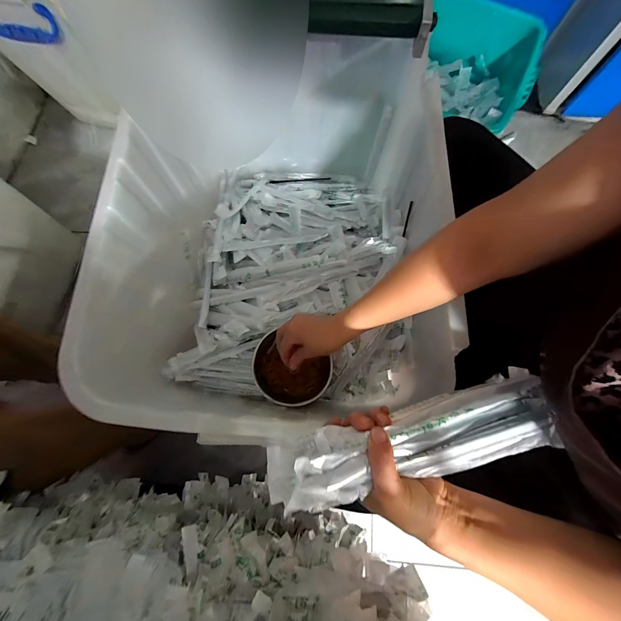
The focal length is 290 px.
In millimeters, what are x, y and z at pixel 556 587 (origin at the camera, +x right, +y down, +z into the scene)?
(187, 211, 219)

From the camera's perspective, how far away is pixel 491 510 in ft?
0.827

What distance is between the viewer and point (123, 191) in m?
0.436

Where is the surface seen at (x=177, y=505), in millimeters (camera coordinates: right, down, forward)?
(-211, 309, 453)

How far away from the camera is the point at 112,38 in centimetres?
64.1

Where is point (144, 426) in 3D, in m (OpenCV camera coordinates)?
(-0.201, 0.141, 0.347)

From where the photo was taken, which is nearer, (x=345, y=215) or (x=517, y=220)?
(x=517, y=220)

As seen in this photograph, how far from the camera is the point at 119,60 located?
26.95 inches

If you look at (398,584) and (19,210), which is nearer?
(398,584)

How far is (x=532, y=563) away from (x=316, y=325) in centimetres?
28.9

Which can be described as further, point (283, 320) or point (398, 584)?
point (283, 320)

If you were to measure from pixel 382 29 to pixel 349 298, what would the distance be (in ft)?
1.431

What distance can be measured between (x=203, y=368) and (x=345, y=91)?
2.241ft

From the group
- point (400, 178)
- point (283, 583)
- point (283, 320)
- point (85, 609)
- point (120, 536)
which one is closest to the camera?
point (85, 609)

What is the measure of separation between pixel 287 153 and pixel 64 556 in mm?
881

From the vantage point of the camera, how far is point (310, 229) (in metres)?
0.717

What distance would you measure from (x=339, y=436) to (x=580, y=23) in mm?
1136

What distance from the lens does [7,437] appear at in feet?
1.265

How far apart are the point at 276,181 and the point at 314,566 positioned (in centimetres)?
86.6

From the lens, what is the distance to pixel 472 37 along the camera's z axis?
720mm

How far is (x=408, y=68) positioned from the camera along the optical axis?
57.7 cm

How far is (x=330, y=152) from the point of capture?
80.2cm

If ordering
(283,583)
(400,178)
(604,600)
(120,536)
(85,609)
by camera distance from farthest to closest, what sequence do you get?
(400,178), (120,536), (283,583), (85,609), (604,600)
